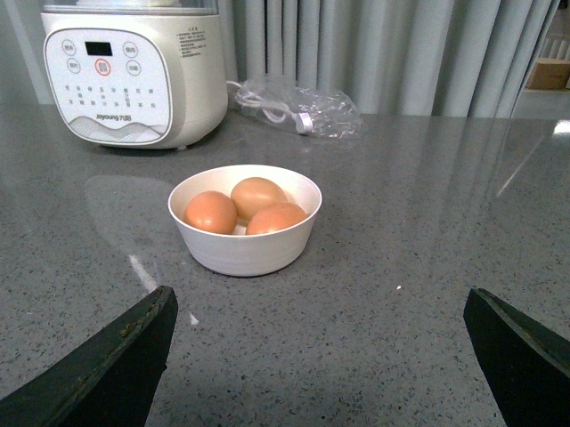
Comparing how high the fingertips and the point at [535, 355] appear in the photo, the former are higher.
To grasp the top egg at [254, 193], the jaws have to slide left.
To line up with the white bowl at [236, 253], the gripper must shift left.
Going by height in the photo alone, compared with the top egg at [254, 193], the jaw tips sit lower.
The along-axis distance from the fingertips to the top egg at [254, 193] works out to 19.0 cm.
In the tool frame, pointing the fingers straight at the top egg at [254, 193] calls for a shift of 3.5 cm to the left and 6.1 cm down.
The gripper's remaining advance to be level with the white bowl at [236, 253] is 12.1 cm.
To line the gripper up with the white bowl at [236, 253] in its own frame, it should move 4.2 cm to the left and 7.3 cm down.
